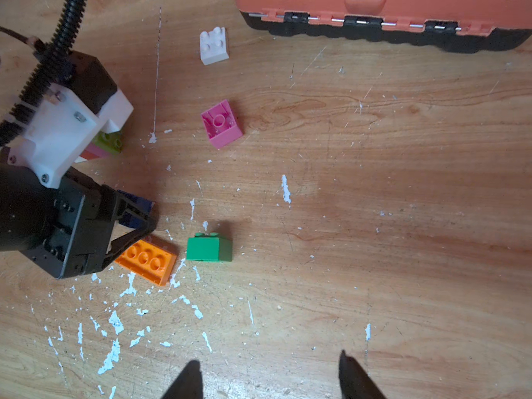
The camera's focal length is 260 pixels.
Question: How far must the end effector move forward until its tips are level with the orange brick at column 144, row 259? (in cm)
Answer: 16.7 cm.

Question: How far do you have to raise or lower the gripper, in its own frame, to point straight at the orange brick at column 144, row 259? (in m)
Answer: 0.065 m down.

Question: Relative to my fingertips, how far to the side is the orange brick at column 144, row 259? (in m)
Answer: 0.137 m left.

